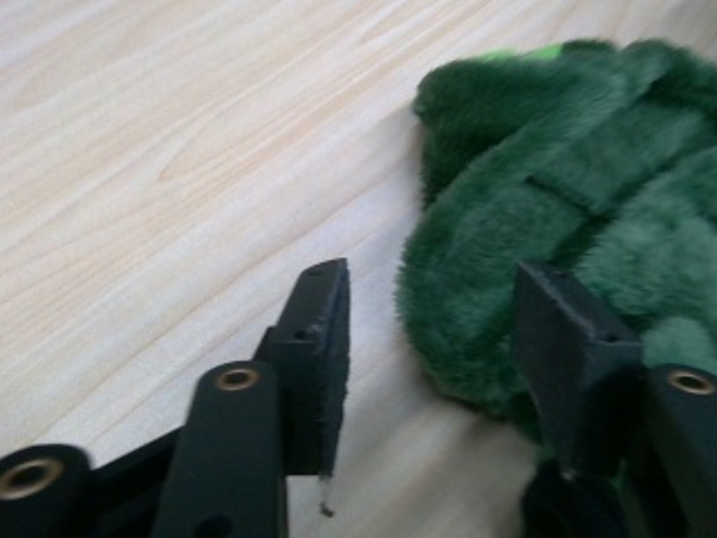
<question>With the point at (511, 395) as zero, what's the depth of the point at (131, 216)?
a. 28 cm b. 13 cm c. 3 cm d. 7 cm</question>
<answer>d. 7 cm</answer>
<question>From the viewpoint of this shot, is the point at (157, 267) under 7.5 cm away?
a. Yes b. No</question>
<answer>b. No</answer>
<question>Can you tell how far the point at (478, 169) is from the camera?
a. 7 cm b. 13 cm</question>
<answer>b. 13 cm</answer>
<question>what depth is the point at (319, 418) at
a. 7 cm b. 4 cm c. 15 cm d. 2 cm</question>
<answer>a. 7 cm</answer>
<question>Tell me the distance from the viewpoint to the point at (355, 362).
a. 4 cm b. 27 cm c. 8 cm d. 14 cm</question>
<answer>d. 14 cm</answer>
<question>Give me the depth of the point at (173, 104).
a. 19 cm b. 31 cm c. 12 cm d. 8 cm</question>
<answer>a. 19 cm</answer>
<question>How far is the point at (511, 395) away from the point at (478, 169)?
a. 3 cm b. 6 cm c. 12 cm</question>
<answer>b. 6 cm</answer>
